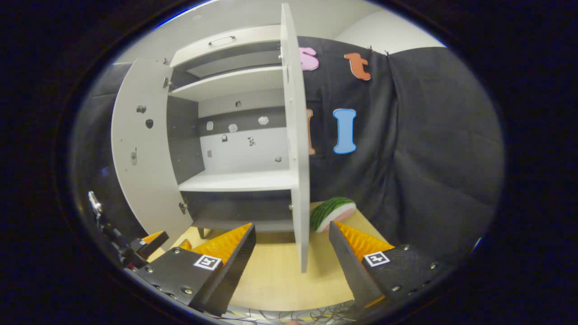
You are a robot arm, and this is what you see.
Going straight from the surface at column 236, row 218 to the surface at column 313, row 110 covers 75 cm.
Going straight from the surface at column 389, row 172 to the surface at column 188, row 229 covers 144 cm.
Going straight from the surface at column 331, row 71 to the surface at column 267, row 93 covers 43 cm.
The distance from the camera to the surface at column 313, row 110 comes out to 74 cm.
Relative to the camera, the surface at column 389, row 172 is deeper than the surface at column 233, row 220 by 29 cm.
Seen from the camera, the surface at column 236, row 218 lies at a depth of 61 cm.
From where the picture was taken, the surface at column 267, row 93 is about 64 cm away.
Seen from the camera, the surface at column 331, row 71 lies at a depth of 66 cm.
